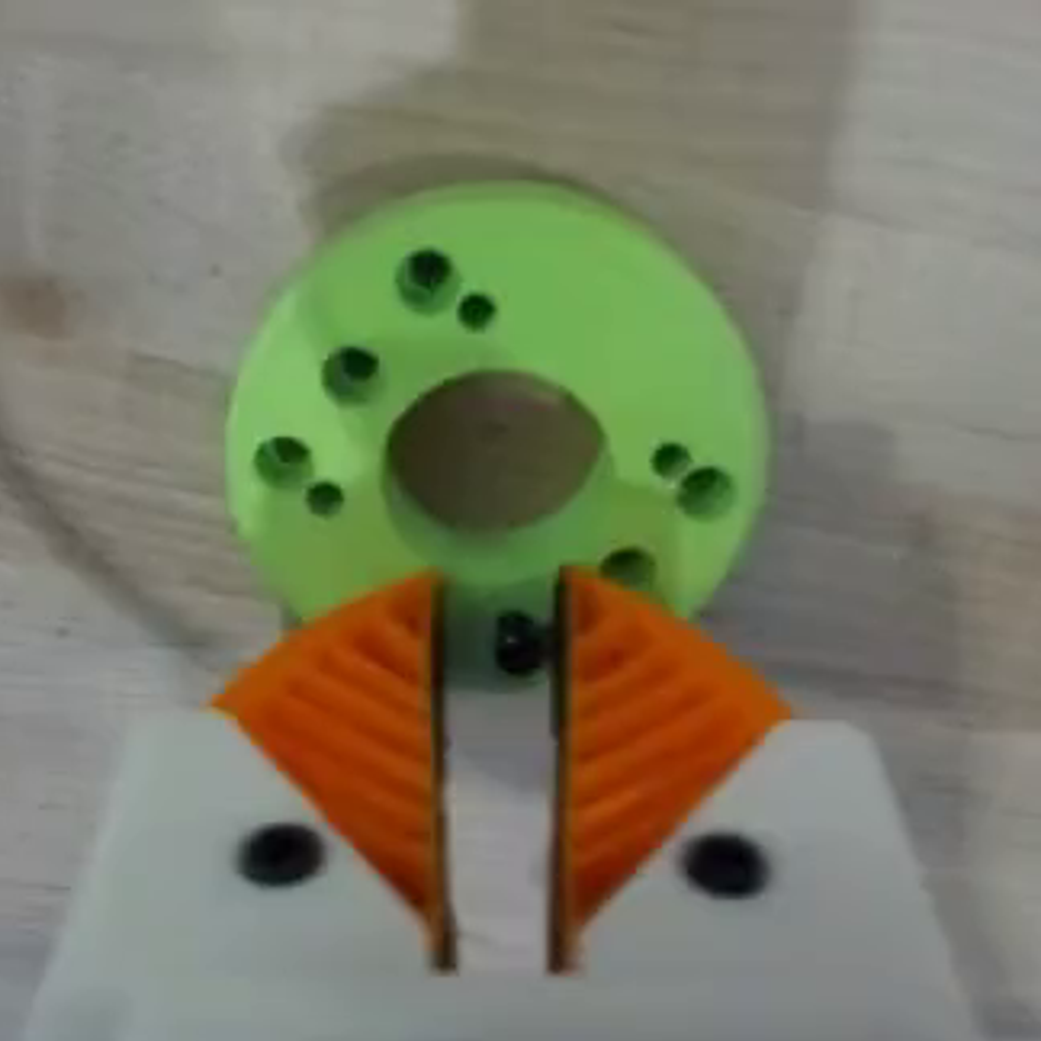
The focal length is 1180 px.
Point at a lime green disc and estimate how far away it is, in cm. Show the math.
Location: (496, 277)
Edge pixels: (234, 508), (743, 341)
Apparent size = sqrt((743 - 234)^2 + (508 - 341)^2) = 536 px
True size: about 8.8 cm
Distance = focal length * true size / apparent size = 1180 * 8.8 / 536 = 19.4 cm
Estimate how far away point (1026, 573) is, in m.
0.224
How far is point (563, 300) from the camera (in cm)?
17.8
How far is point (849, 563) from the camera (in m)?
0.222
